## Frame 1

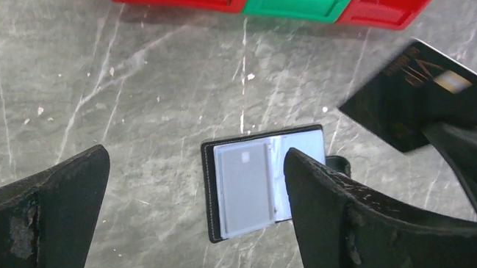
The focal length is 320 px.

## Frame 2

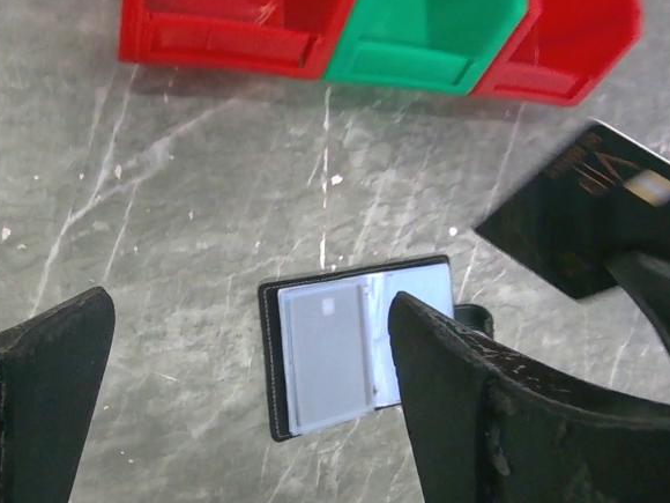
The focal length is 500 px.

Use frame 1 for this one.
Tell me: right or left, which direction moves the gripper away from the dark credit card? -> left
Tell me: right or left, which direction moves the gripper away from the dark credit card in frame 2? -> left
